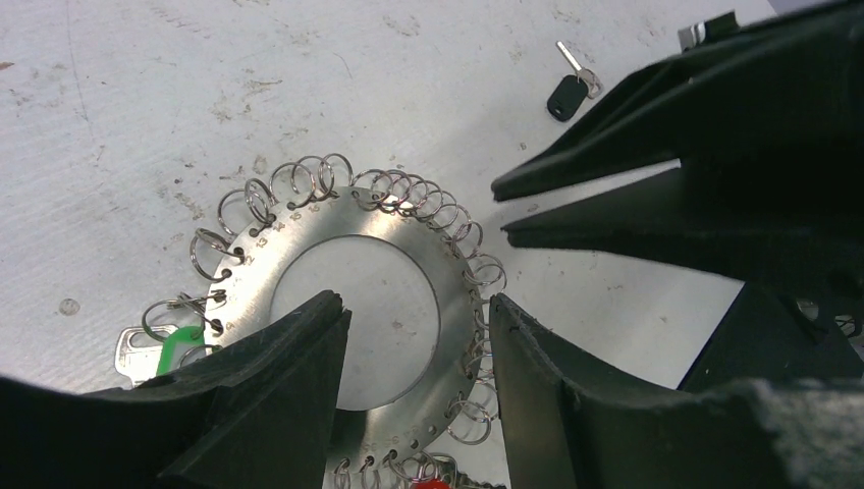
Query: How much more must the gripper move forward for its fingers to be level with the green tag in cm? Tell me briefly.
Result: Something like 0.6 centimetres.
Query: Where's the green tag relative to the claw, left or right? Tell me briefly.
Result: Should be left.
